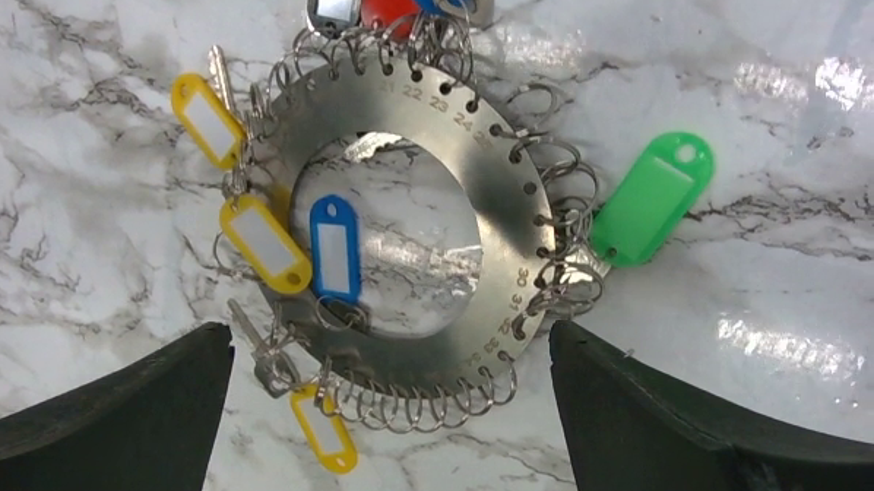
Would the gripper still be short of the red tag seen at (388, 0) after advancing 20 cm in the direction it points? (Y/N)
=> N
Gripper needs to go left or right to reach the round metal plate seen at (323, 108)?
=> Left
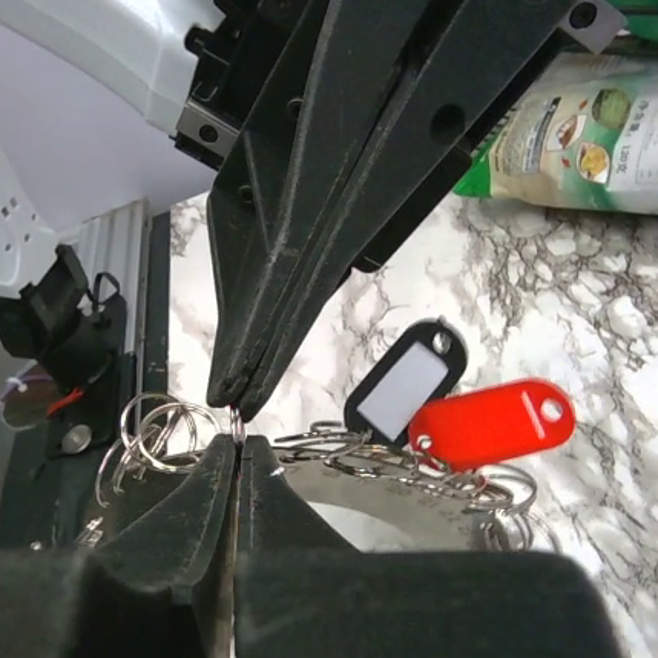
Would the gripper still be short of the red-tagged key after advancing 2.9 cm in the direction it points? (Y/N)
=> N
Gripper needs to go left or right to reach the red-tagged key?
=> Right
